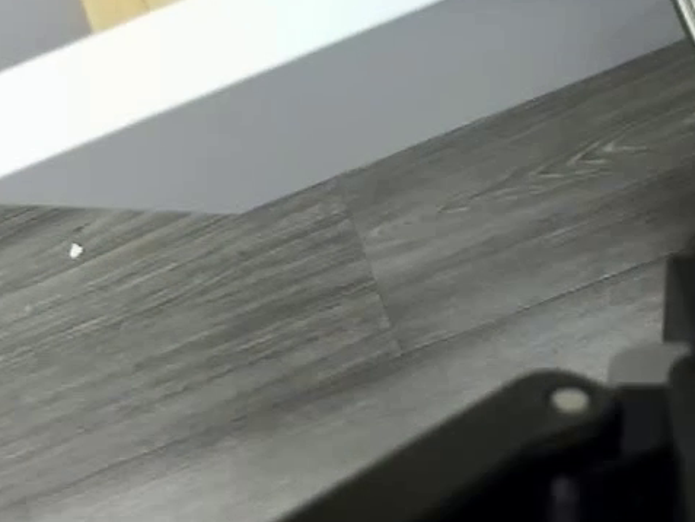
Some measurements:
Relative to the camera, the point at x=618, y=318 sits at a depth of 990 millimeters.
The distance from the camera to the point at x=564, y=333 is 1005 millimeters.
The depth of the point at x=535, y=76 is 305 millimeters.
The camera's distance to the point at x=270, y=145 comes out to 275 millimeters.
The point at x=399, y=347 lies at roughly 1048 millimeters from the camera.
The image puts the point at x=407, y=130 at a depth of 318 millimeters.
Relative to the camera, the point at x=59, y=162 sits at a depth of 221 millimeters.
